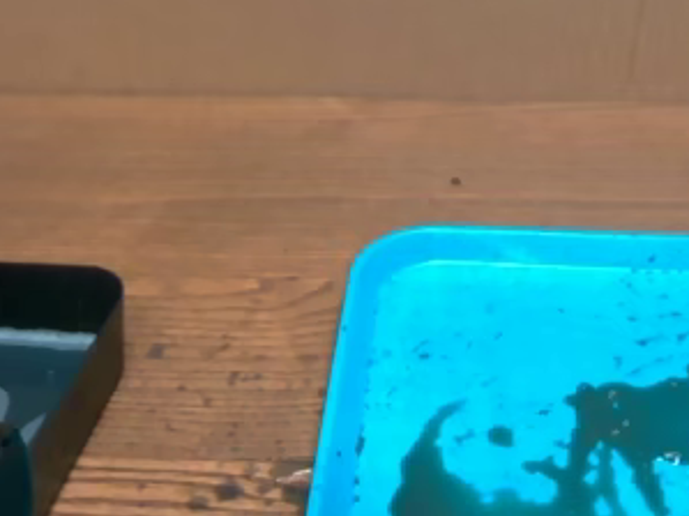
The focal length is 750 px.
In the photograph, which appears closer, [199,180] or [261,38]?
[199,180]

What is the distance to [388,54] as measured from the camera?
0.60 meters

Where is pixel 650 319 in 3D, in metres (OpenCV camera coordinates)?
(0.152, 0.030, 0.363)

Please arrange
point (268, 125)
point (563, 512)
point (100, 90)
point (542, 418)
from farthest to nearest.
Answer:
1. point (100, 90)
2. point (268, 125)
3. point (542, 418)
4. point (563, 512)

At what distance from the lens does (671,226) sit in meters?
0.44

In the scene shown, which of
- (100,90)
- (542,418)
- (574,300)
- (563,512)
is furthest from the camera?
(100,90)

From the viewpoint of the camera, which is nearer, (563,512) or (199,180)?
(563,512)

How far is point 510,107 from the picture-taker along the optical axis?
1.941ft

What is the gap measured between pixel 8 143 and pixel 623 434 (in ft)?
1.54

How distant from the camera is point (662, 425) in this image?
1.011ft

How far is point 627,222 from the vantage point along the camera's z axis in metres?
0.44

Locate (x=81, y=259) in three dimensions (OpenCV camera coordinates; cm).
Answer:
(-14.7, 0.0, 43.4)

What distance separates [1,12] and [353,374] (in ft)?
1.56

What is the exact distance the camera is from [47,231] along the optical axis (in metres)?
0.46

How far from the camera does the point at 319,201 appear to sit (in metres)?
0.48

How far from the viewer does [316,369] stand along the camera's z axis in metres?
0.35

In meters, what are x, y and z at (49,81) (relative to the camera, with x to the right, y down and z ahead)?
(-0.251, -0.151, 0.646)

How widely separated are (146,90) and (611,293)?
43.2 centimetres

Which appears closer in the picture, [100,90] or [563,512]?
[563,512]

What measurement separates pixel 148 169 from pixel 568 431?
0.34 metres

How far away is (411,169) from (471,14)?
0.15 m

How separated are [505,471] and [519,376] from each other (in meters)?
0.05

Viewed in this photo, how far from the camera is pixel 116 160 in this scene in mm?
535
